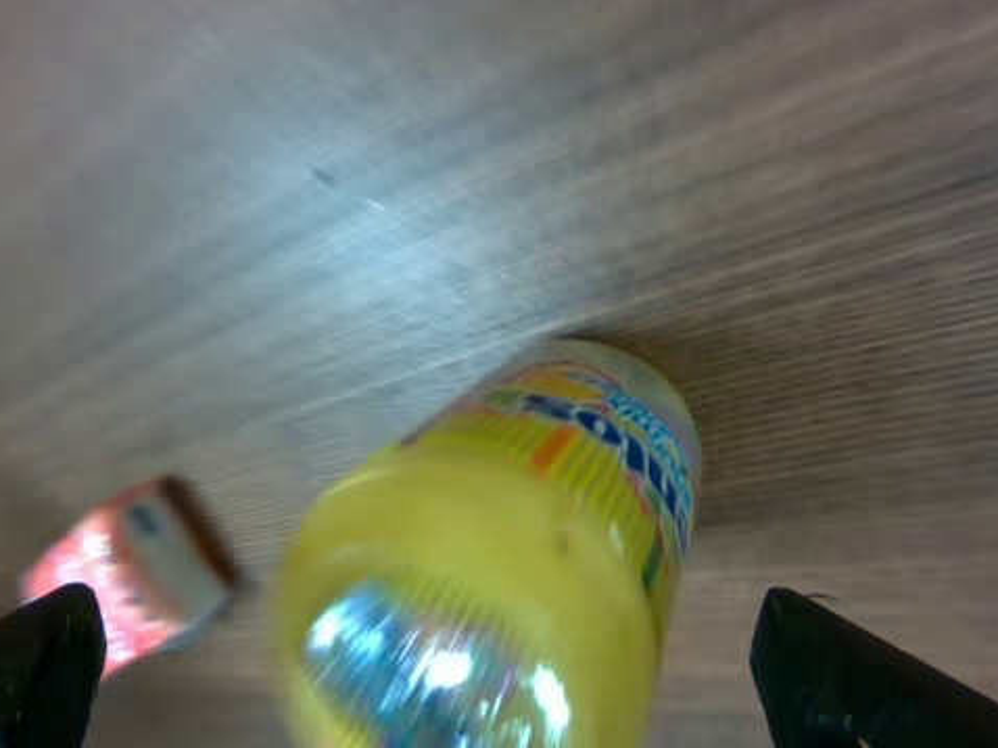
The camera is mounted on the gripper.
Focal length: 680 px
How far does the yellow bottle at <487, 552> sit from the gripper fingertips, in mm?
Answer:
About 20 mm
